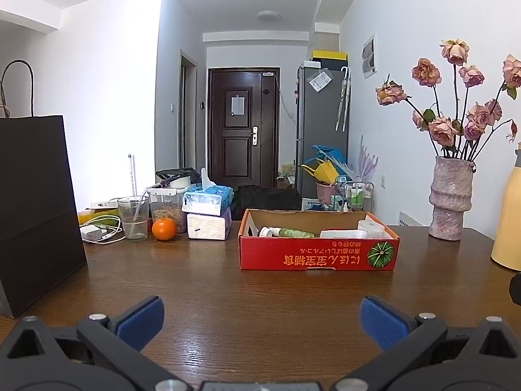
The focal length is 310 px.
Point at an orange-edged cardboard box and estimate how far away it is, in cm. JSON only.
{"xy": [258, 253], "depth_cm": 60.5}
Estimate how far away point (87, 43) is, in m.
2.57
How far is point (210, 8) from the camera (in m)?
3.30
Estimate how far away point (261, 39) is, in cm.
428.5
